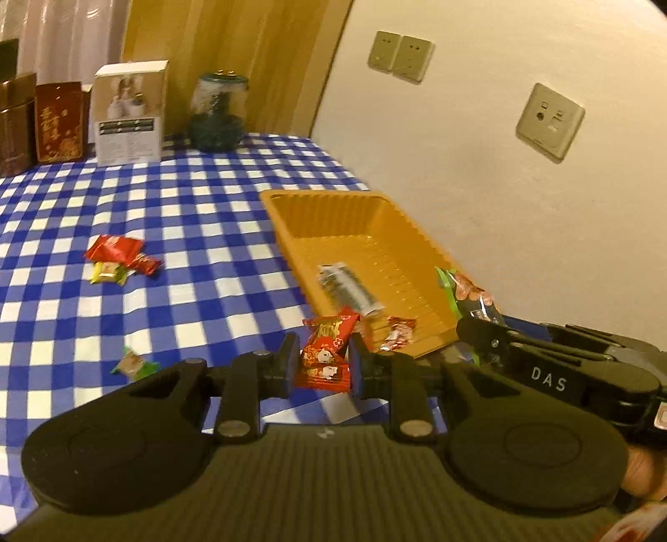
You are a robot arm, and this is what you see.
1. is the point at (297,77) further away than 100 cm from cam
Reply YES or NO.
NO
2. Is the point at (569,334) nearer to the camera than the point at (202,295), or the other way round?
point at (569,334)
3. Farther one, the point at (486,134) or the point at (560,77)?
point at (486,134)
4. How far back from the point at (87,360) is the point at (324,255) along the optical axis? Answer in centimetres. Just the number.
21.2
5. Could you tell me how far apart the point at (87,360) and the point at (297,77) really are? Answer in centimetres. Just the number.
73.1
